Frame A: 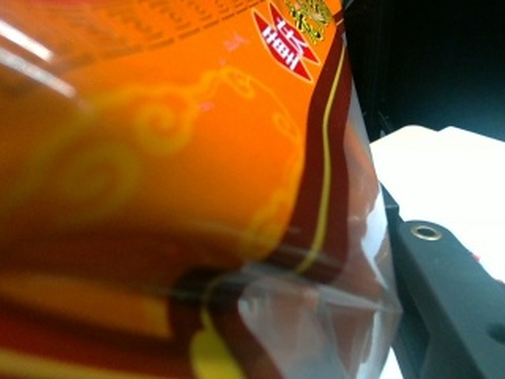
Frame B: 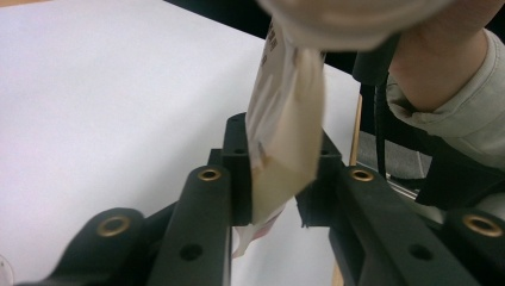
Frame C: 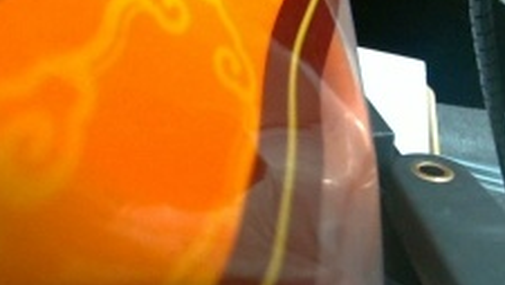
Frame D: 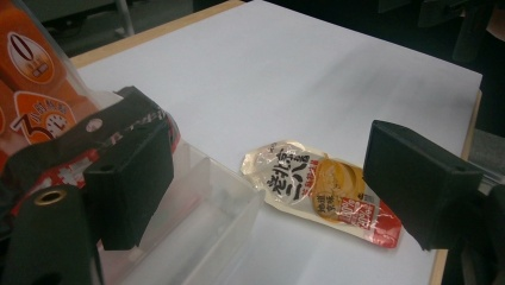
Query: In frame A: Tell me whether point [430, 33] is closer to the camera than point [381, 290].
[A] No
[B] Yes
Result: [A]
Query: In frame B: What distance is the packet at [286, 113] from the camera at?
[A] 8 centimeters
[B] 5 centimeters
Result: [A]
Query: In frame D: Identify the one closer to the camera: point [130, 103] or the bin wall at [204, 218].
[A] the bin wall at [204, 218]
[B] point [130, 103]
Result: [B]
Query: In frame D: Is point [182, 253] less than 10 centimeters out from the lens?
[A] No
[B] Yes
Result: [A]
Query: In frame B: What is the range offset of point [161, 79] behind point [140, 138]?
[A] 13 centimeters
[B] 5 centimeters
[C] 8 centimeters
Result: [C]
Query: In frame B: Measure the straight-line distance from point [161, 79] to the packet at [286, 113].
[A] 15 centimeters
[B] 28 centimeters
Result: [B]
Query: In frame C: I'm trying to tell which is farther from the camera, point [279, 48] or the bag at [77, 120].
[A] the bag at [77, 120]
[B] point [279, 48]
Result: [B]
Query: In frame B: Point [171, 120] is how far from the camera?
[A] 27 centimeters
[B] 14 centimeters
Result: [A]
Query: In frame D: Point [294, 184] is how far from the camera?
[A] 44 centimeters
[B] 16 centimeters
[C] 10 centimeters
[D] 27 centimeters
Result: [D]
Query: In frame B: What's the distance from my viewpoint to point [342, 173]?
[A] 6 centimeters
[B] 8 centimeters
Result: [B]
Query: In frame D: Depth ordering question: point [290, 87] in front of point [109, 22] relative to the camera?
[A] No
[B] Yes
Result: [B]
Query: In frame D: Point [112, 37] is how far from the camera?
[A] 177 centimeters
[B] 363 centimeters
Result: [A]
